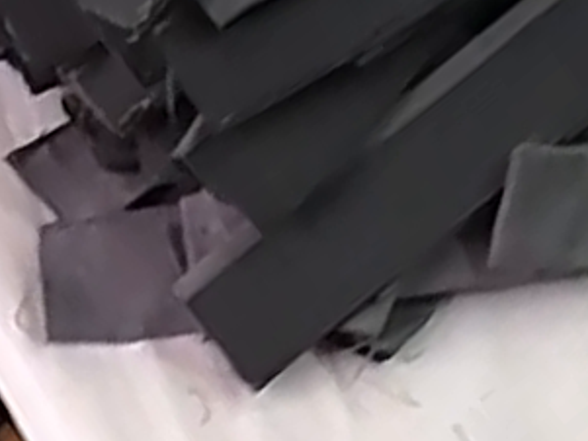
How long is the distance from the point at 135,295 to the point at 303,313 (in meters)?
0.058

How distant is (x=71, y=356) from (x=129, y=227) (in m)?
0.048

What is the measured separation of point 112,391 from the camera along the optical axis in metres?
0.431

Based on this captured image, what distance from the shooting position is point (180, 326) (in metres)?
0.441

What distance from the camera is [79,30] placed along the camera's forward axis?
0.456 metres

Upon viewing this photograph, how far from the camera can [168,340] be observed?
44.0 cm

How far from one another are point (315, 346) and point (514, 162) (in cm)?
8.9

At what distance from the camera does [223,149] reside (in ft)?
1.367

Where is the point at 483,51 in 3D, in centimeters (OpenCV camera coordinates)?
(6.5, -5.8, 44.6)

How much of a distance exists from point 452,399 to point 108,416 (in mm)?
112

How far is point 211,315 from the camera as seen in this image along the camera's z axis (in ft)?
1.393

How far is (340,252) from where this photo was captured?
42.4cm

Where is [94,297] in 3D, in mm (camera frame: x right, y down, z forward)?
(-66, 26, 439)

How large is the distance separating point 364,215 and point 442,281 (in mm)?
37

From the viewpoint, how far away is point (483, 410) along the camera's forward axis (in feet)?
1.387

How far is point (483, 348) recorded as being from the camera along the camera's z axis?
1.433 ft

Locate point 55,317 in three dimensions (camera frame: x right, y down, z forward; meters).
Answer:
(-0.079, 0.032, 0.440)

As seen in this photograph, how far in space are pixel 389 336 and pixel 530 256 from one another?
0.179ft
